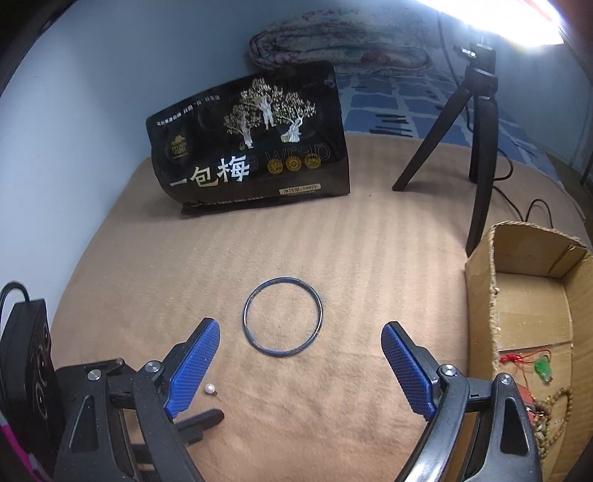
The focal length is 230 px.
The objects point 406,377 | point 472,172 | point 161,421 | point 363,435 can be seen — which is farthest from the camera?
point 472,172

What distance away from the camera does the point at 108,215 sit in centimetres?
38.5

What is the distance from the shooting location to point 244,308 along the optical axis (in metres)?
0.201

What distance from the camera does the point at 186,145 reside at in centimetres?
22.2

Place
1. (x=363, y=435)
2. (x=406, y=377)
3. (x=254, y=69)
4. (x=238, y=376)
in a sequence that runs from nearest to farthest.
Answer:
1. (x=406, y=377)
2. (x=363, y=435)
3. (x=238, y=376)
4. (x=254, y=69)

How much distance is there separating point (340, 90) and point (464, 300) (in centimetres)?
65.6

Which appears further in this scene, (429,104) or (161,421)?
(429,104)

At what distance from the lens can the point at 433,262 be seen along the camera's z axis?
0.622 ft

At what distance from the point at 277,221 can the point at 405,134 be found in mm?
303

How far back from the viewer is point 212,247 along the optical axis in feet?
0.834

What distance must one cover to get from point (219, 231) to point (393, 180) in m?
0.227

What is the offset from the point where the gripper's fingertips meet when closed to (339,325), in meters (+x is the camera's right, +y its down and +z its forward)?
(0.032, 0.019, 0.048)

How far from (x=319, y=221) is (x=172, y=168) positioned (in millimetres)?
195

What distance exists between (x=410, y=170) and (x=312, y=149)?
116 millimetres

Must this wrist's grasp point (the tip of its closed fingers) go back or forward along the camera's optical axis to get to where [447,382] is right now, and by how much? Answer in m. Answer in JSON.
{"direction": "back", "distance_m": 0.069}

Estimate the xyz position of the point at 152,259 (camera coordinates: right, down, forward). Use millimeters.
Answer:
(-200, 3, 266)

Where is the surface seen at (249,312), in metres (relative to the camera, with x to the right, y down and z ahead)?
(-0.045, 0.049, 0.199)

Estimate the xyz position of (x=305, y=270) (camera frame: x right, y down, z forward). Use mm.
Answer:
(6, 12, 213)

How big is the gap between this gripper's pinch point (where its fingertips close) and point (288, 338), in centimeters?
5.9

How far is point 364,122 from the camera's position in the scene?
0.390 metres

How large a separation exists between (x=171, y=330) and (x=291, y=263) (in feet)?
0.473

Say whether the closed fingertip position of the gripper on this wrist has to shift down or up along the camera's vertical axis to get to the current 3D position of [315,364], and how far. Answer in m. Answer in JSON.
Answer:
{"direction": "down", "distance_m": 0.046}

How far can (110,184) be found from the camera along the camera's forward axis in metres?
0.384

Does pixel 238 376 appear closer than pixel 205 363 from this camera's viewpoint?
No

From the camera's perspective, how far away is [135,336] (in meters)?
0.205

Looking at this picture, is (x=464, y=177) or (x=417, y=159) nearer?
(x=417, y=159)

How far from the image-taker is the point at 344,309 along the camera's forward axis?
184 mm
